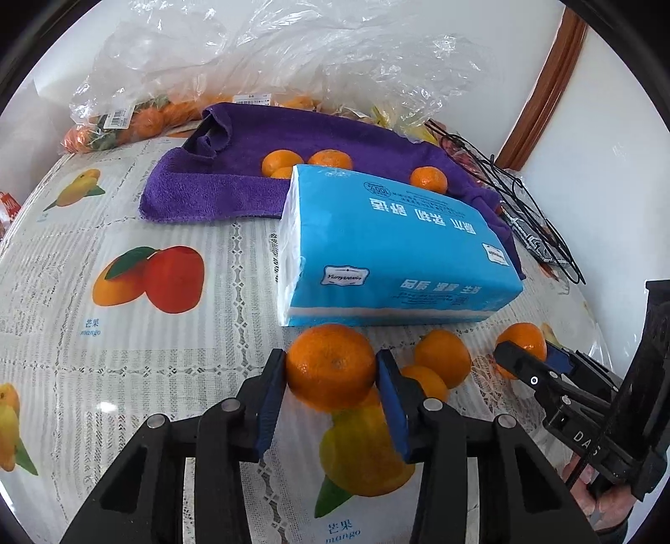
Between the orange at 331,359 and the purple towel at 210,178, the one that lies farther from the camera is the purple towel.
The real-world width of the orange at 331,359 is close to 4 cm.
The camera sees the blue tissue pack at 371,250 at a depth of 11 cm.
